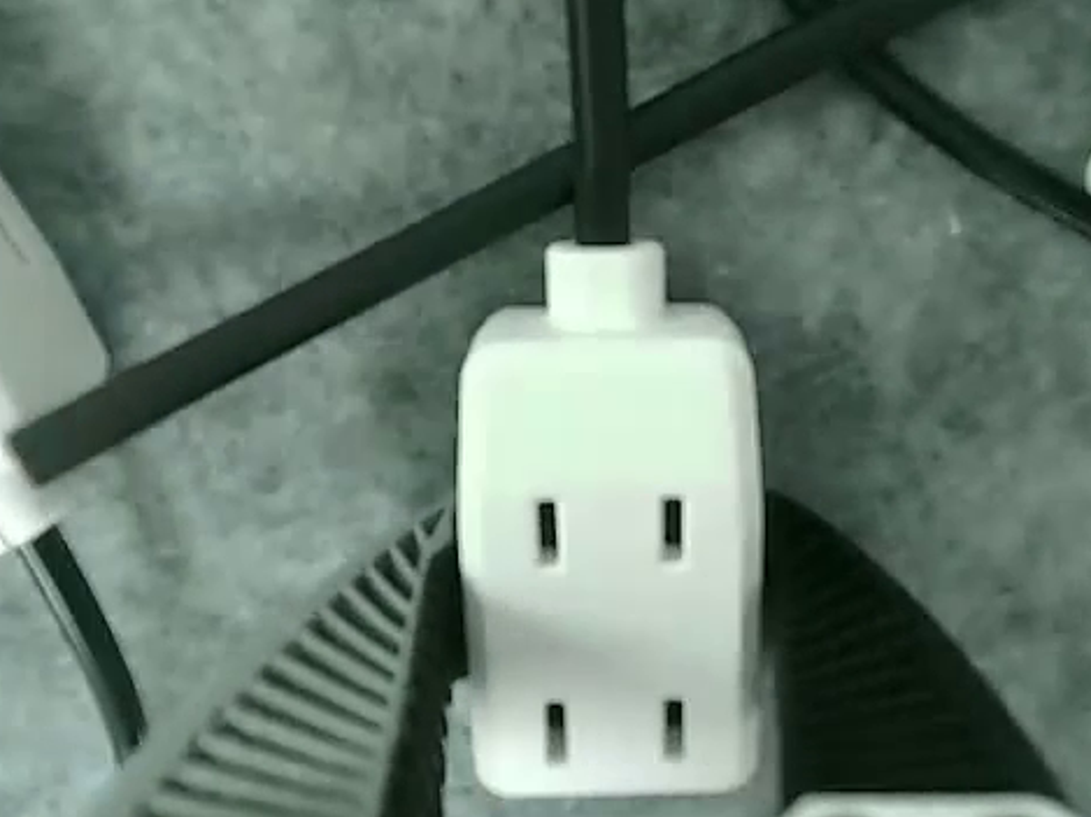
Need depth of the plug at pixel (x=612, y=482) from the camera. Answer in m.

0.097 m

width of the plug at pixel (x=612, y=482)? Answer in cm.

2.9 cm

